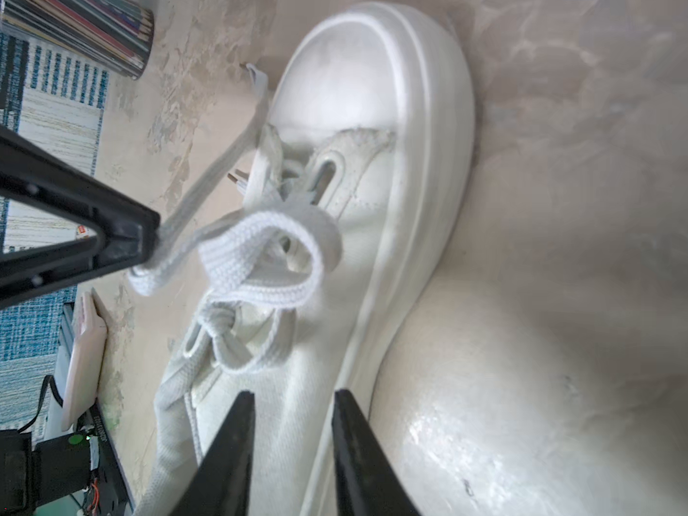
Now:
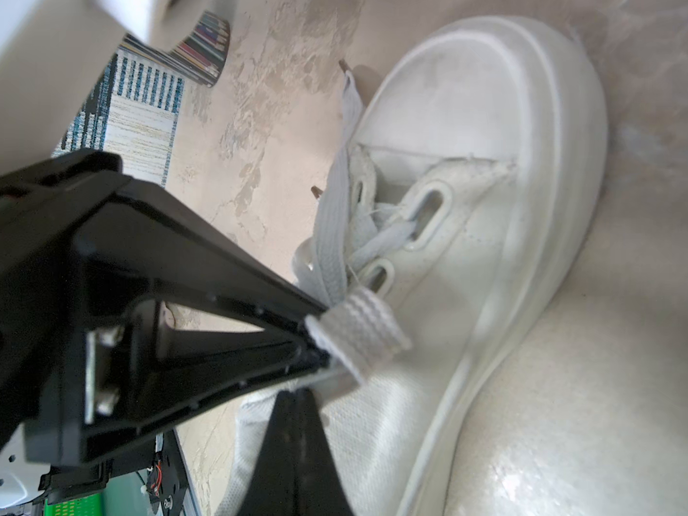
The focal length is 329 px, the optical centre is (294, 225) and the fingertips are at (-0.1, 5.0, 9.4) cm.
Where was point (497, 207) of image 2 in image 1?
[381, 172]
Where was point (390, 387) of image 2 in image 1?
[296, 352]
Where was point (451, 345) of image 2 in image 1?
[349, 303]
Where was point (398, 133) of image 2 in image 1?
[299, 110]
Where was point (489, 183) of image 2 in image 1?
[373, 151]
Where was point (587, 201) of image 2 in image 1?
[459, 168]
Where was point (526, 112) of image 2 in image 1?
[401, 85]
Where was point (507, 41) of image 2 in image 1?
[385, 22]
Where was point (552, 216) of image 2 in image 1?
[427, 179]
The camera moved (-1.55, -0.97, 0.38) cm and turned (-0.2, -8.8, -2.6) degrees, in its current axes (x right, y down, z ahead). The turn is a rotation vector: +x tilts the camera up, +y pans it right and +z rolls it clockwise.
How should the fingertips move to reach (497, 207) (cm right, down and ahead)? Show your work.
Match in image 1: (381, 172)
Lens distortion: small
Corrected for the turn = (381, 172) rotated by (0.2, 8.8, 2.6) degrees = (440, 173)
Shift in x = 440 − 497 = -57 px
Pixels from centre = 440 − 294 = 146 px
Depth = (focal length × move right − pixels from centre × move ahead) ÷ shift = (329 × (-1.55) − 146 × 0.38) ÷ (-57) = (-509.95 − 55.48) ÷ (-57) = -565.43 ÷ (-57) = 9.9 cm
Right of the camera = (x − centre x) × depth ÷ focal length = (497 − 294) × 9.9 ÷ 329 = 6.1 cm
Down from the camera = (y − centre y) × depth ÷ focal length = (207 − 225) × 9.9 ÷ 329 = -0.5 cm
From the fingertips = (right, down, depth) − fingertips = (6.1, -0.5, 9.9) − (-0.1, 5.0, 9.4) = (6.2, -5.5, 0.5) cm
Is that point where the fingertips would close? no
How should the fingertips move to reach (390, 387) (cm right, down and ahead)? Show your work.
Match in image 1: (296, 352)
Lens distortion: small
Corrected for the turn = (296, 352) rotated by (0.2, 8.8, 2.6) degrees = (341, 353)
Shift in x = 341 − 390 = -49 px
Pixels from centre = 341 − 294 = 47 px
Depth = (focal length × move right − pixels from centre × move ahead) ÷ shift = (329 × (-1.55) − 47 × 0.38) ÷ (-49) = (-509.95 − 17.86) ÷ (-49) = -527.81 ÷ (-49) = 10.8 cm
Right of the camera ≈ 3.2 cm
Down from the camera ≈ 5.0 cm
From the fingertips = (right, down, depth) − fingertips = (3.2, 5.0, 10.8) − (-0.1, 5.0, 9.4) = (3.3, 0.0, 1.4) cm
Is that point where the fingertips would close? maybe
